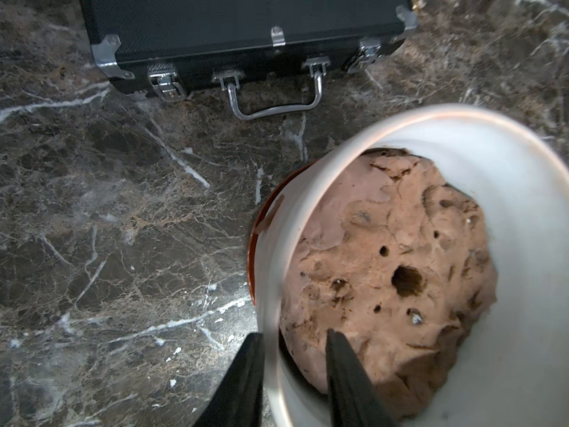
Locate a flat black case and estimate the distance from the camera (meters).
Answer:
(248, 33), 0.210 meters

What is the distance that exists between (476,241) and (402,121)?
0.128 m

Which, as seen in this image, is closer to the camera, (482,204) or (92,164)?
(482,204)

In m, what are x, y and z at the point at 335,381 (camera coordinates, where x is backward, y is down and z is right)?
(-0.075, 0.049, 0.016)

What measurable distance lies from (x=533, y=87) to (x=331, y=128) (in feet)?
1.081

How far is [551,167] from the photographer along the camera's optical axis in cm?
11.5

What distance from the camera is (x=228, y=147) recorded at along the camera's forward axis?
0.269 meters

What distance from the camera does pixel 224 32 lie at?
20.7 centimetres

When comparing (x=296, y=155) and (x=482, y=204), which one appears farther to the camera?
(x=296, y=155)

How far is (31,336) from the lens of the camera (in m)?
0.242

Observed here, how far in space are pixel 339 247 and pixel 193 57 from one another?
19.2 cm

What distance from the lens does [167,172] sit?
259 mm

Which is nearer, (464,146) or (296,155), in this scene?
(464,146)

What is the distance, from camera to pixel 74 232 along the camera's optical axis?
0.808ft

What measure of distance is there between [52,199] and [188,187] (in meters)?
0.125

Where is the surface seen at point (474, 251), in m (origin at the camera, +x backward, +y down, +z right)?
(-0.173, 0.027, 0.142)

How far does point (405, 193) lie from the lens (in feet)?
0.525

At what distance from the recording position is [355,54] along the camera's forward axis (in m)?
0.255
